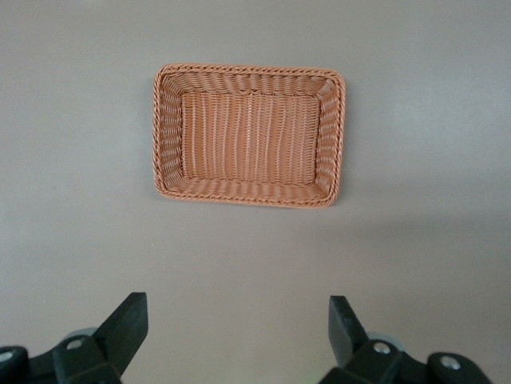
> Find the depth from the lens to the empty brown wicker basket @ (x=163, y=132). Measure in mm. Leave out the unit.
582
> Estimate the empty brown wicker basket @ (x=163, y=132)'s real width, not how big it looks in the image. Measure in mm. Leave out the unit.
345
